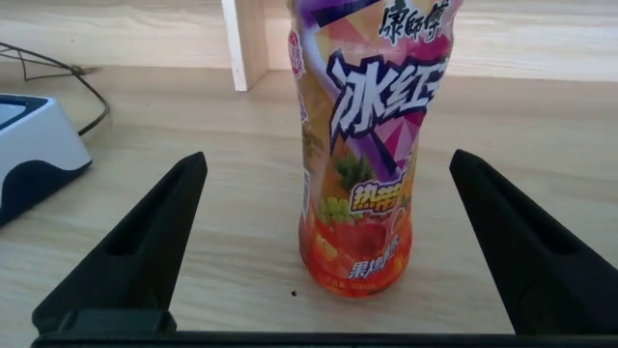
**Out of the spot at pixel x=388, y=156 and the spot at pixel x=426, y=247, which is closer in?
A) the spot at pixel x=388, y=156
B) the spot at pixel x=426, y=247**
A) the spot at pixel x=388, y=156

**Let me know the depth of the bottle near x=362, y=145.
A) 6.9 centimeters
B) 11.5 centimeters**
B) 11.5 centimeters

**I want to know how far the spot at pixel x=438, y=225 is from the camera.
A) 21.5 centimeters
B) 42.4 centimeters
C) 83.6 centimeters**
A) 21.5 centimeters

